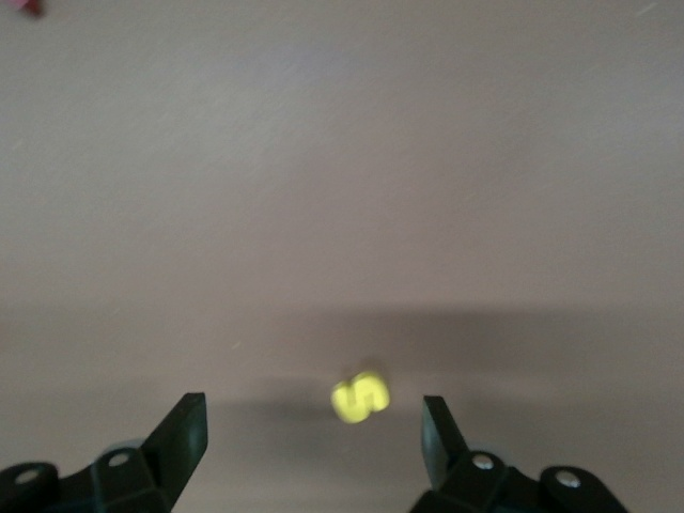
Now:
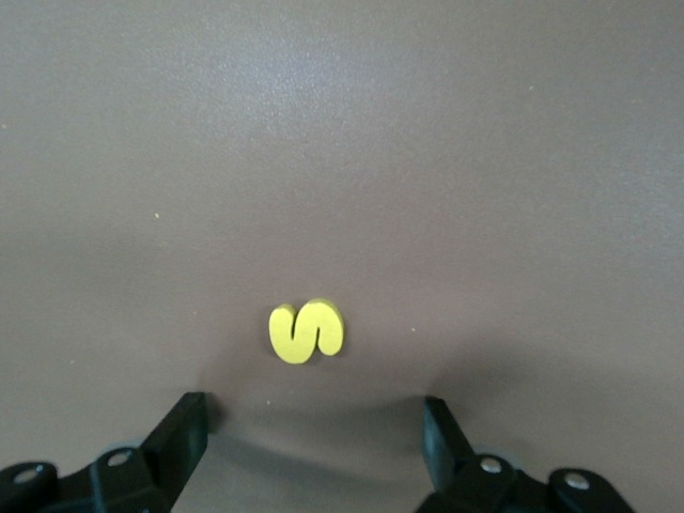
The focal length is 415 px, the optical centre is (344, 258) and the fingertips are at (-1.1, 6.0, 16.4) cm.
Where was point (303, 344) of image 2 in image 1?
[360, 407]
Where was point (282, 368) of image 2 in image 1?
[345, 427]
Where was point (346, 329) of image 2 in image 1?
[391, 390]
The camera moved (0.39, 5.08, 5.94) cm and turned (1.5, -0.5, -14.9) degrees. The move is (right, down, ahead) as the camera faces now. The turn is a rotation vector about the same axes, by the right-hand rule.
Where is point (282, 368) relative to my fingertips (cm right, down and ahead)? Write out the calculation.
In image 1: (345, 427)
Lens distortion: small
With the camera's turn undone = (345, 427) rotated by (-1.5, 0.5, 14.9) degrees = (303, 435)
Parallax in y = 435 − 368 = 67 px
Pixels from centre = 435 − 258 = 177 px
Depth = (focal length × move down − pixels from centre × move ahead) ÷ parallax = (415 × 5.08 − 177 × 5.94) ÷ 67 = (2108.2 − 1051.38) ÷ 67 = 1056.82 ÷ 67 = 15.8 cm
Right of the camera = (x − centre x) × depth ÷ focal length = (282 − 344) × 15.8 ÷ 415 = -2.4 cm
Down from the camera = (y − centre y) × depth ÷ focal length = (368 − 258) × 15.8 ÷ 415 = 4.2 cm
From the fingertips = (right, down, depth) − fingertips = (-2.4, 4.2, 15.8) − (-1.1, 6.0, 16.4) = (-1.3, -1.8, -0.6) cm
Between the fingers? no
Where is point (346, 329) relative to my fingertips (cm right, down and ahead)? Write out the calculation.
In image 1: (391, 390)
Lens distortion: small
With the camera's turn undone = (391, 390) rotated by (-1.5, 0.5, 14.9) degrees = (358, 410)
Parallax in y = 410 − 329 = 81 px
Pixels from centre = 410 − 258 = 152 px
Depth = (focal length × move down − pixels from centre × move ahead) ÷ parallax = (415 × 5.08 − 152 × 5.94) ÷ 81 = (2108.2 − 902.88) ÷ 81 = 1205.32 ÷ 81 = 14.9 cm
Right of the camera = (x − centre x) × depth ÷ focal length = (346 − 344) × 14.9 ÷ 415 = 0.1 cm
Down from the camera = (y − centre y) × depth ÷ focal length = (329 − 258) × 14.9 ÷ 415 = 2.5 cm
From the fingertips = (right, down, depth) − fingertips = (0.1, 2.5, 14.9) − (-1.1, 6.0, 16.4) = (1.2, -3.5, -1.5) cm
Between the fingers? no
